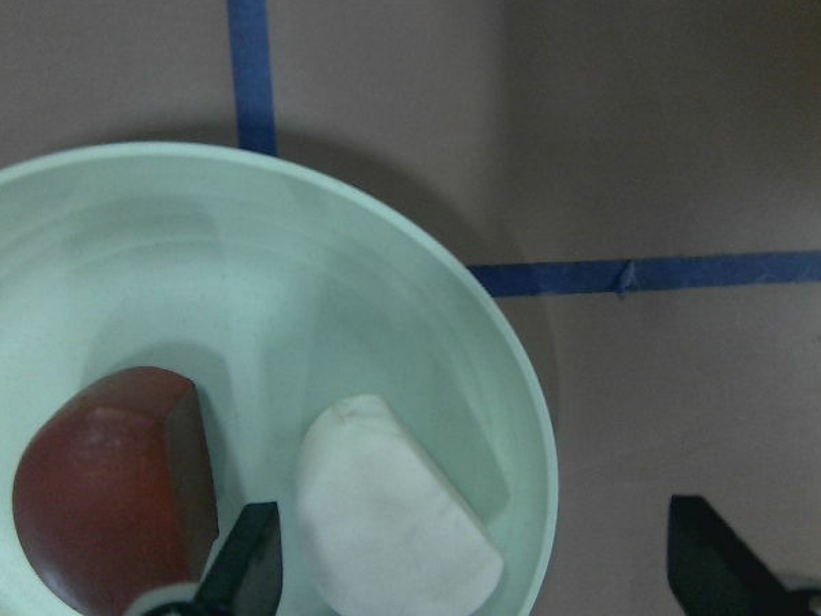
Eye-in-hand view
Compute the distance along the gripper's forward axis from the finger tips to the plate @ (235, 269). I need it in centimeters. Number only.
2.0
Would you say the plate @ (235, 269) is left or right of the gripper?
left
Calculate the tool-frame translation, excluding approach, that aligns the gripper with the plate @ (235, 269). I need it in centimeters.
6.3 to the left and 6.1 up
